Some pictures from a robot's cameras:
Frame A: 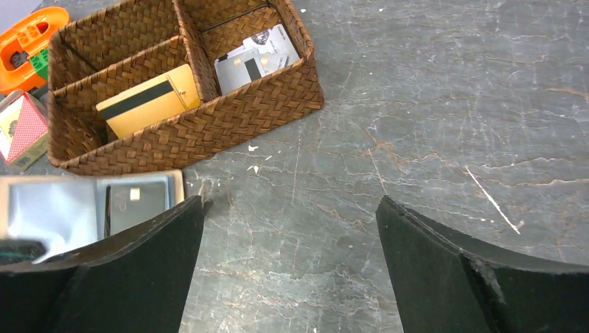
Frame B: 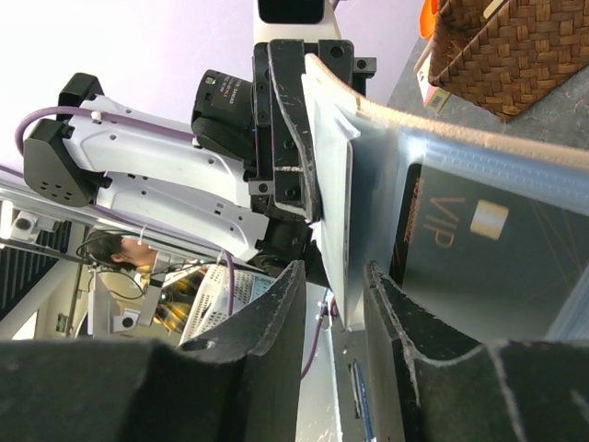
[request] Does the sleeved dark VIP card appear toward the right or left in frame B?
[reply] right
